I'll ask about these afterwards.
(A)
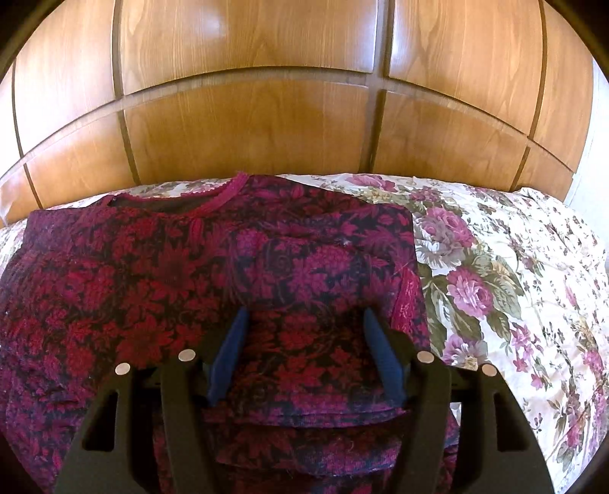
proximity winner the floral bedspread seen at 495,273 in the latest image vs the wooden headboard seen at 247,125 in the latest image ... the floral bedspread
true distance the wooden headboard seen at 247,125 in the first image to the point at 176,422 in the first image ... 33.7 cm
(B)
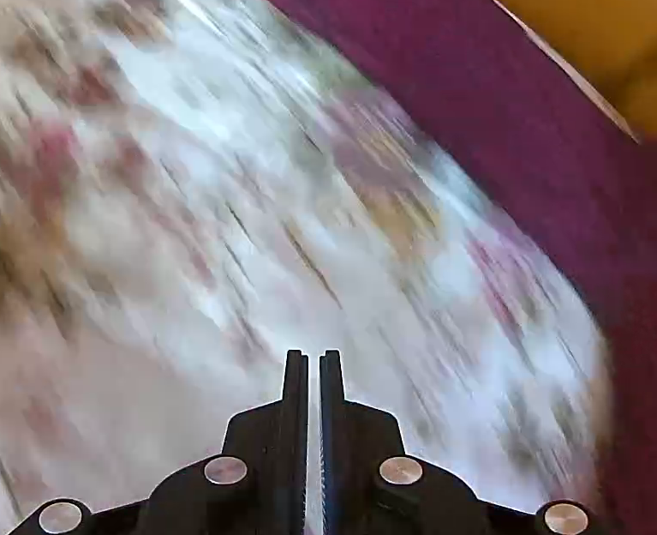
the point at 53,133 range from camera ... 15.7 cm
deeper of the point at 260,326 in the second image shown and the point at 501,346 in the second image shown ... the point at 501,346 in the second image shown
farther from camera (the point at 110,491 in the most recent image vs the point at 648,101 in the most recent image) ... the point at 648,101 in the most recent image
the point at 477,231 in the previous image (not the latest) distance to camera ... 22.8 cm
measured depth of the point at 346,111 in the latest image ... 23.4 cm
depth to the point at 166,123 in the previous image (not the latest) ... 26.3 cm
